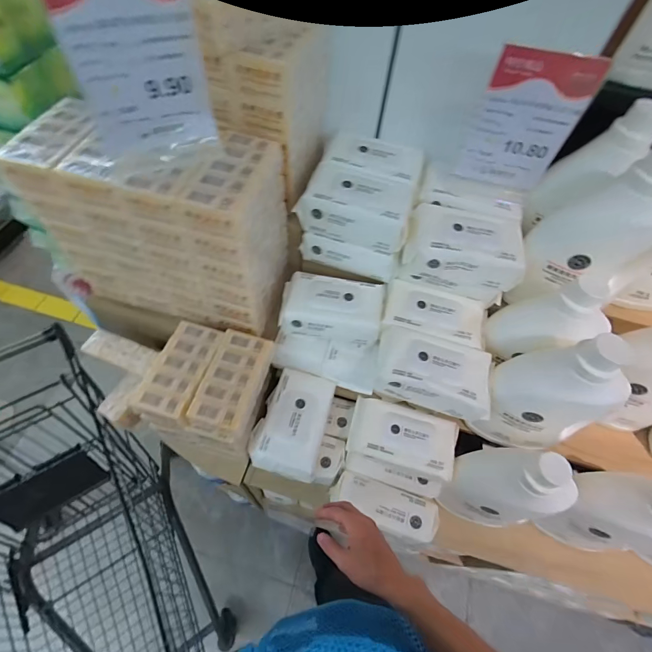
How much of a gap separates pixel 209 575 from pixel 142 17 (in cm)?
154.6

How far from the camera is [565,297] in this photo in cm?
57.2

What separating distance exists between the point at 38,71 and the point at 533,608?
7.520 feet

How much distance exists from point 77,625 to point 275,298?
945 millimetres

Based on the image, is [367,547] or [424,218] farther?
[424,218]

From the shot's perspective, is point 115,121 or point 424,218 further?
point 424,218

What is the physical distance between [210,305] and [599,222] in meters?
0.640

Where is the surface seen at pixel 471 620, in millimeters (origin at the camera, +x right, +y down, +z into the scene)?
(524, 1063, 1307)

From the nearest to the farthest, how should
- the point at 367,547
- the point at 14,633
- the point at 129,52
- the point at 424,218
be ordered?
the point at 129,52
the point at 367,547
the point at 424,218
the point at 14,633

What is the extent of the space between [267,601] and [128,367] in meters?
1.061

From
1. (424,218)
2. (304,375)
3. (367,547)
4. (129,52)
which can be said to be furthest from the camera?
(304,375)

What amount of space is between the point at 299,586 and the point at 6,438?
1085 mm

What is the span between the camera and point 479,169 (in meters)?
0.622

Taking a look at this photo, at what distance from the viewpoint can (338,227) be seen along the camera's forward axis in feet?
2.102

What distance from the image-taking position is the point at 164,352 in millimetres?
634

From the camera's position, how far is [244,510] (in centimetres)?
140.8

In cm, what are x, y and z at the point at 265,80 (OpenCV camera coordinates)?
(-8.4, -34.0, 50.3)

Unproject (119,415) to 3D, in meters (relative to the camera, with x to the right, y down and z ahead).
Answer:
(-0.435, 0.188, 0.761)

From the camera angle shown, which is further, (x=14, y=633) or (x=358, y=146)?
(x=14, y=633)

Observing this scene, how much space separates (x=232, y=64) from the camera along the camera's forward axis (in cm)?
49.9

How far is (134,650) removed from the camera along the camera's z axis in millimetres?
858

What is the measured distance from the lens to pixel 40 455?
2.617 ft

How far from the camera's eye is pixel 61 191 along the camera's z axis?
20.39 inches
